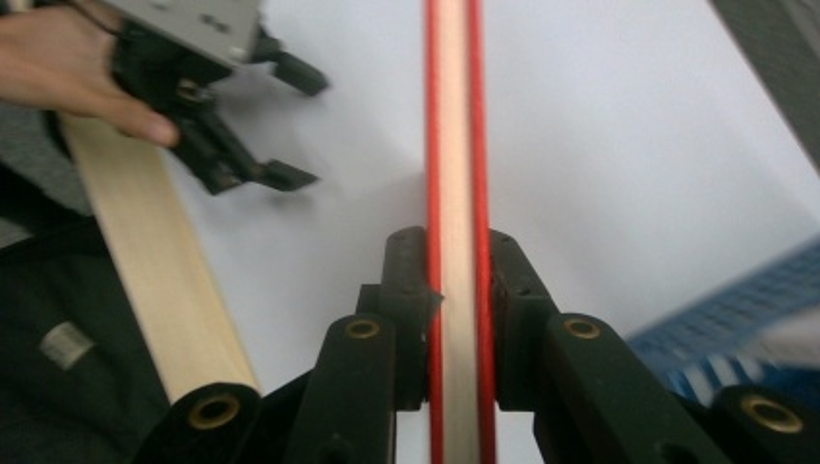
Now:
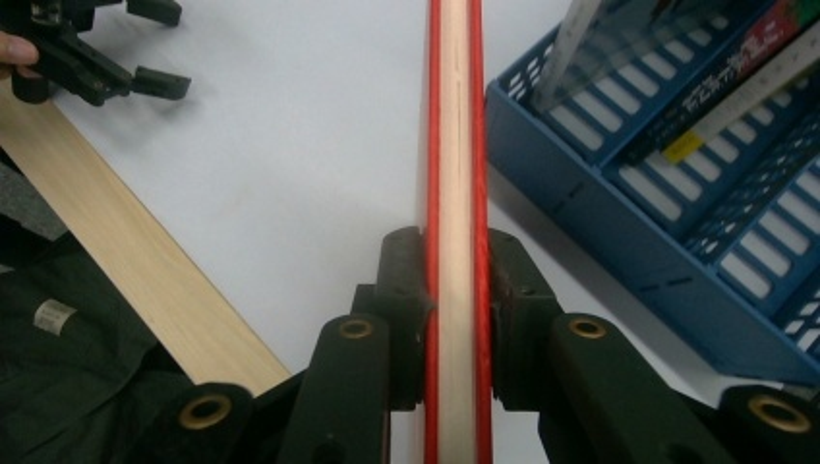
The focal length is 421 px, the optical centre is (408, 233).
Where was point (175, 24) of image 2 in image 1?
[312, 95]
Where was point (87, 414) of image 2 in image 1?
out of view
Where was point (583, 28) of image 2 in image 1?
[789, 356]
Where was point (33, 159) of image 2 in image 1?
[106, 186]
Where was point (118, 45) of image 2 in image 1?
[244, 94]
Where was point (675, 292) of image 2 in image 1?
out of view
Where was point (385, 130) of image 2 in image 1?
hidden
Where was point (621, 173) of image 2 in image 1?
hidden
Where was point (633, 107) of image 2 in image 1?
[753, 368]
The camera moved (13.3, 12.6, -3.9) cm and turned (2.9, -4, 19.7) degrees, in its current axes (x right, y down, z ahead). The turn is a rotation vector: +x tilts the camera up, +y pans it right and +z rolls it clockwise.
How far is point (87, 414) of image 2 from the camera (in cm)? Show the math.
In image 1: out of view, so can't triangulate
Depth ≈ 37.3 cm
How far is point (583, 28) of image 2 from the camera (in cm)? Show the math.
In image 1: (789, 356)
Lens distortion: small
With the camera's turn undone = (789, 356) rotated by (-2.9, 4, -19.7) degrees = (875, 236)
Shift in x = 875 − 583 = 292 px
Pixels from centre = 875 − 408 = 467 px
Depth = (focal length × move right − pixels from centre × move ahead) ÷ shift = (421 × 13.3 − 467 × (-3.9)) ÷ 292 = (5599.3 − (-1821.3)) ÷ 292 = 7420.6 ÷ 292 = 25.4 cm
